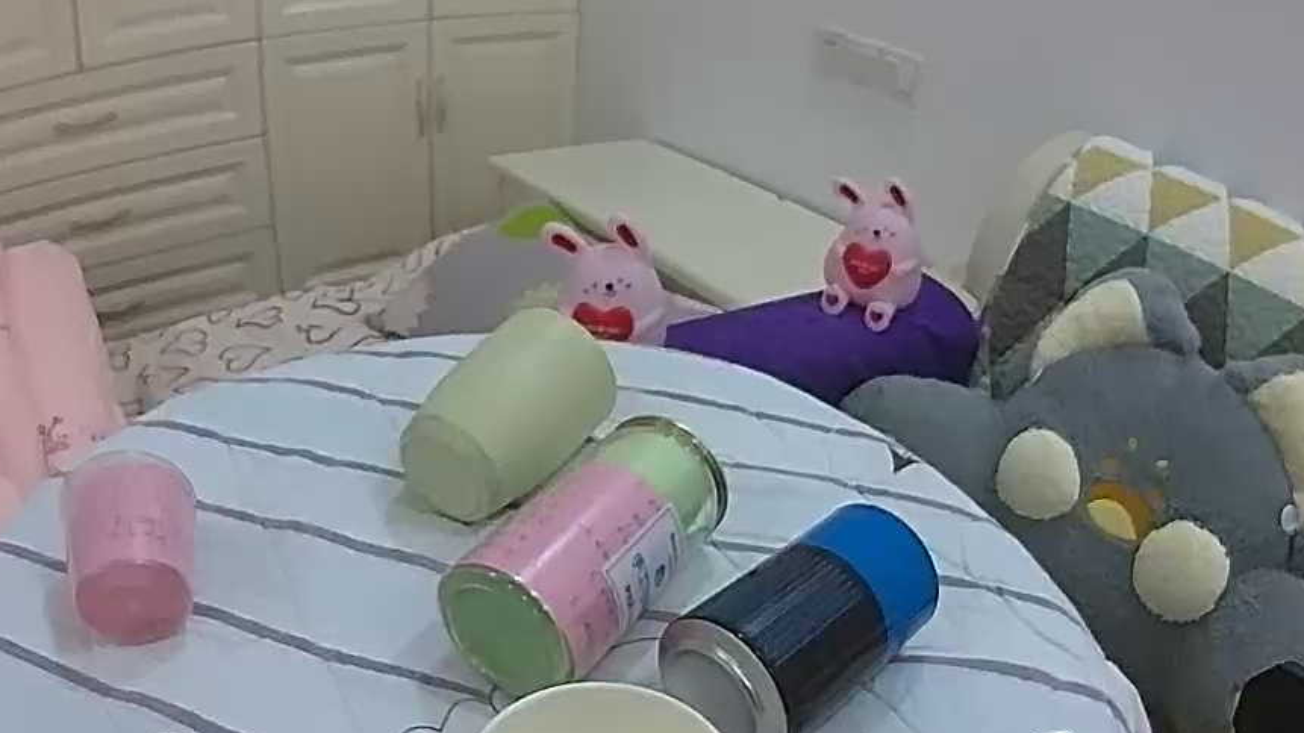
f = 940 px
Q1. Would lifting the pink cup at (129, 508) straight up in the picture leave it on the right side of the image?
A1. no

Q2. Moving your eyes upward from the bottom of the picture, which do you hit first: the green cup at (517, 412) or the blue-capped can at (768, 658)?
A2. the blue-capped can

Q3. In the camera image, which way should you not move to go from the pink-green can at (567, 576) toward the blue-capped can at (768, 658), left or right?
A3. left

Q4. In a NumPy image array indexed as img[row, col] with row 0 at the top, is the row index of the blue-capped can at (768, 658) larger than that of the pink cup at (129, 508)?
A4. yes

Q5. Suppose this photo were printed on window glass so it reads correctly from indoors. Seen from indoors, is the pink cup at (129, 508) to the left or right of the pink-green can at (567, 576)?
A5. left

